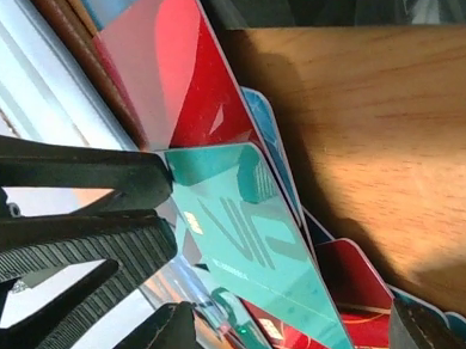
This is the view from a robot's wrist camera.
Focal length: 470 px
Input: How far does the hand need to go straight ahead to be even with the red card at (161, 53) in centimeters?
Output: 3.4 centimetres
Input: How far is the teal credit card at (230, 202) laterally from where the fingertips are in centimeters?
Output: 1.6 centimetres to the left
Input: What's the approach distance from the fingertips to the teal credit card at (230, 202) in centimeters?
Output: 3.2 centimetres
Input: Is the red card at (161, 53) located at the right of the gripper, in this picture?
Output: no
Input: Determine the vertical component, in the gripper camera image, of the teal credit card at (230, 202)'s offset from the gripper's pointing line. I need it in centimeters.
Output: 1.0 centimetres up
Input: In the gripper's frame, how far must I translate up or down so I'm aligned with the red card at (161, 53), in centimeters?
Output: 4.8 centimetres up
